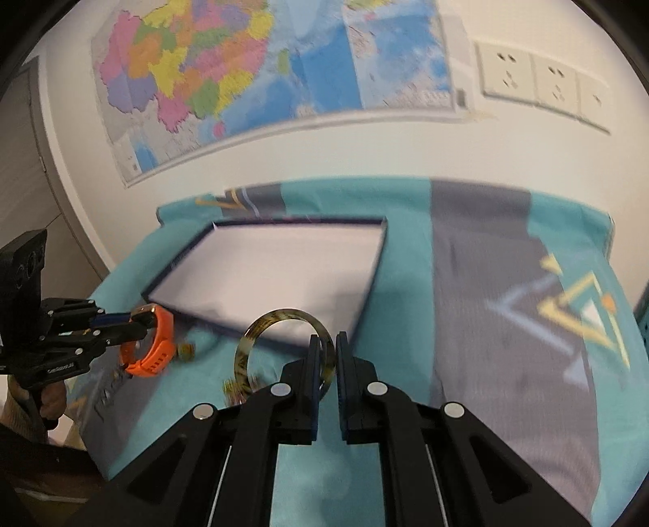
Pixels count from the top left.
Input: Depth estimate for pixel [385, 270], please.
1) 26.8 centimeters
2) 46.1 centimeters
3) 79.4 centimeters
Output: 1
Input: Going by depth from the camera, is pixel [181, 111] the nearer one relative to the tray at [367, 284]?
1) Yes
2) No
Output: 2
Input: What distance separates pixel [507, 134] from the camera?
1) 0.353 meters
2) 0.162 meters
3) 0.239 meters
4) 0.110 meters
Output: 3
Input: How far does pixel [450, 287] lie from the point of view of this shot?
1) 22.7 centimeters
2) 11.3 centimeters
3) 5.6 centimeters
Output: 1
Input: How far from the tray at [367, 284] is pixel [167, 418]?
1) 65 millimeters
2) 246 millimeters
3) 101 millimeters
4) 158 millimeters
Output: 2
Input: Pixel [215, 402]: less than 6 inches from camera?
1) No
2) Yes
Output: 1
